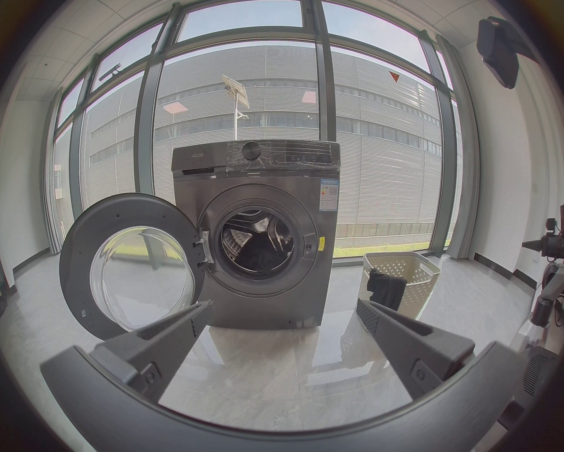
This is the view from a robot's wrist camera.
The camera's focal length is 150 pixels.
Query: Is it point <280, 120> or point <341, 242> that's closer to the camera?
Result: point <280, 120>
Query: Compared with point <382, 225>, is point <367, 136> farther from the camera?
Result: no
Query: is point <195, 234> further away than 100 centimetres from cam
Result: no
Query: What's the distance from my viewpoint to point <297, 163>? Write numbers in words.
Result: forty-six centimetres
Query: How far from the camera would you say point <189, 226> is? Write numbers in words.
Result: forty-five centimetres
